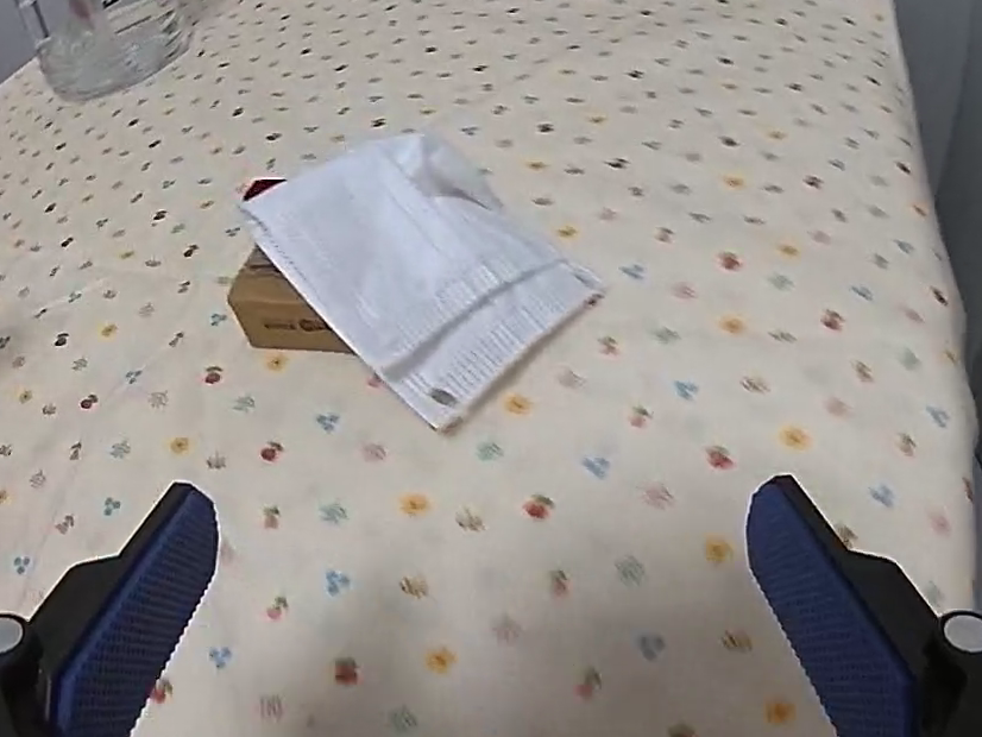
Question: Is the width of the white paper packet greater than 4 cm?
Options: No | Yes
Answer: Yes

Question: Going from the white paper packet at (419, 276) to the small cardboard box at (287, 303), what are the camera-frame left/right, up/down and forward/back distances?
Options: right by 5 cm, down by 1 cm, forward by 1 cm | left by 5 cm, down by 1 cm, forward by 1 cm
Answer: left by 5 cm, down by 1 cm, forward by 1 cm

